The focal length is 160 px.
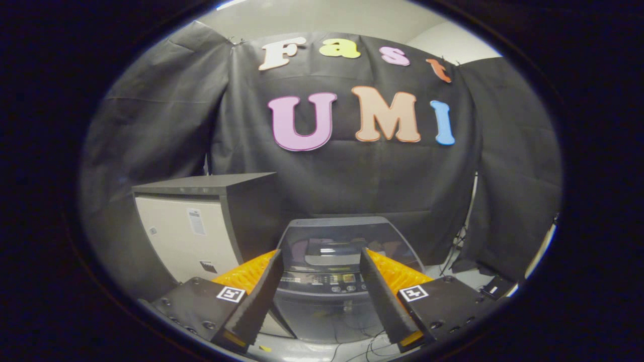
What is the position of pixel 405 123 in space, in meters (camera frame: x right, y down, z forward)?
(0.354, -0.325, 0.618)

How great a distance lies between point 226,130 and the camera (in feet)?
1.985

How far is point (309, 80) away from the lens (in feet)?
1.908

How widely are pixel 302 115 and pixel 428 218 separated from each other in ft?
2.726

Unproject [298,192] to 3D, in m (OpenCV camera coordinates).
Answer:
(-0.114, 0.022, 0.686)

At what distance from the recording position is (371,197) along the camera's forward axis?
693 mm

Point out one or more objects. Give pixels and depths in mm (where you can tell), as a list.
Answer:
- control panel (322,283)
- box-shaped cabinet (201,225): 205 mm
- grey top-loading washing machine (327,306)

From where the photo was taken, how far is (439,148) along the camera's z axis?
25.48 inches

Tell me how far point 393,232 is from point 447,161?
547 mm

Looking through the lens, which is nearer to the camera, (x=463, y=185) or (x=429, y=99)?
(x=429, y=99)

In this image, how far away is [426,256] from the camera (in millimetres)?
777

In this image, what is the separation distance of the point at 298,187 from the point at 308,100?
43.5 centimetres

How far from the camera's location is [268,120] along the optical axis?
625 mm

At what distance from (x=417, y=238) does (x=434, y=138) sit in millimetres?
591

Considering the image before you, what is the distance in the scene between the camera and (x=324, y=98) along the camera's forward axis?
0.598m

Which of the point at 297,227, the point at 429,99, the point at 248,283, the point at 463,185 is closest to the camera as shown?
the point at 248,283

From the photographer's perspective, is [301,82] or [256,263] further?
[301,82]

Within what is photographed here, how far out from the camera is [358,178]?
2.212ft
